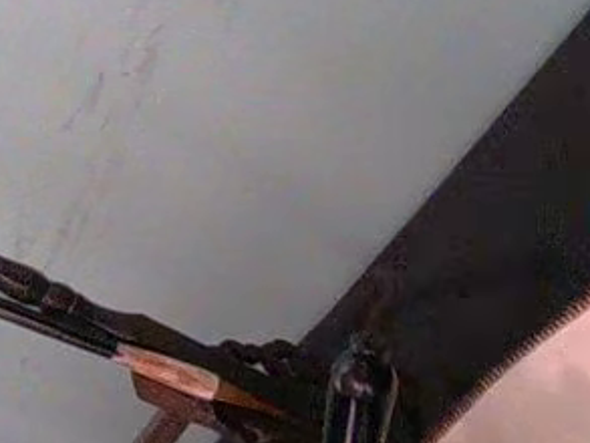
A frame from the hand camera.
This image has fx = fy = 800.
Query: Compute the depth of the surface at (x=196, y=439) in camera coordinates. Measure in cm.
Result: 54.5 centimeters
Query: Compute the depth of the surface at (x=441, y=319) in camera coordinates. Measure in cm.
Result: 36.4 centimeters
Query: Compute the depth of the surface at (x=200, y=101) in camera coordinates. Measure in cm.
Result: 40.8 centimeters
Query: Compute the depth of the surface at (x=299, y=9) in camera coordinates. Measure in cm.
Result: 38.4 centimeters
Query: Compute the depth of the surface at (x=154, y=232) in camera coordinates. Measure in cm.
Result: 45.2 centimeters
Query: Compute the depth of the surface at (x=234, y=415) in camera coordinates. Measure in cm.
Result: 28.0 centimeters
